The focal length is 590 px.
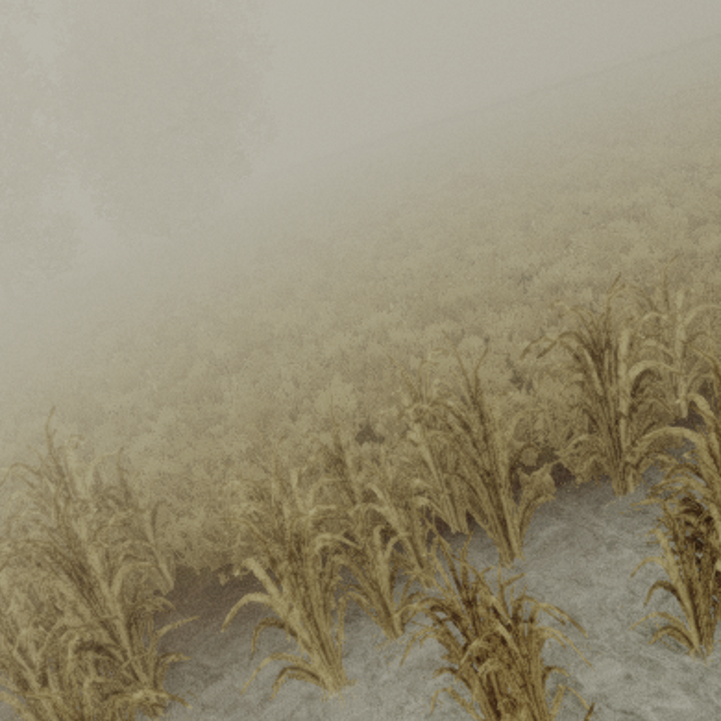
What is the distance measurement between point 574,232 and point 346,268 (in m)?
5.12

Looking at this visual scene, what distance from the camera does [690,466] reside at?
414 cm

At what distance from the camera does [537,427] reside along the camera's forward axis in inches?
234

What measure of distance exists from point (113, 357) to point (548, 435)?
10887mm

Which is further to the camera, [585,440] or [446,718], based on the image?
[585,440]

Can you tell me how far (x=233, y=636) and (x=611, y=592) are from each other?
3.06 m

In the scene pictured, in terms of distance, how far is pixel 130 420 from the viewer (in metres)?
9.77

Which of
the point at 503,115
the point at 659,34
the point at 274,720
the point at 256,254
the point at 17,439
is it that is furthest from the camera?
the point at 659,34

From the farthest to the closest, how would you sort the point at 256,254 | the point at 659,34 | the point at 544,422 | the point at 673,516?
the point at 659,34
the point at 256,254
the point at 544,422
the point at 673,516

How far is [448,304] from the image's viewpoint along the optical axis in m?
9.41

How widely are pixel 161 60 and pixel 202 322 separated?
17.2 metres

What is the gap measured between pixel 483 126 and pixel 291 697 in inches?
1320

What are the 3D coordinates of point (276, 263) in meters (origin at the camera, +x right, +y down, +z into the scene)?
(-2.51, -2.93, 17.00)

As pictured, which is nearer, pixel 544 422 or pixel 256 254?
pixel 544 422

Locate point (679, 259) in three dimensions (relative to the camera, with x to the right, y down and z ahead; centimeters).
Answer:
(417, -140, 809)

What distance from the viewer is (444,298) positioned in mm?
9362

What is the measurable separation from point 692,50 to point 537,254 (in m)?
30.4

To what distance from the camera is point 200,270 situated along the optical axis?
19.1 metres

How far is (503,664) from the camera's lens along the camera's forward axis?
11.9ft

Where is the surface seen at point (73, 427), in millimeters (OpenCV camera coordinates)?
(-4758, 1065, 9619)

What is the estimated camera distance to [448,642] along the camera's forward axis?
12.0 feet

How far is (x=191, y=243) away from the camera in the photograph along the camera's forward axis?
83.3 ft

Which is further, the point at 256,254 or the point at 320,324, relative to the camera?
the point at 256,254
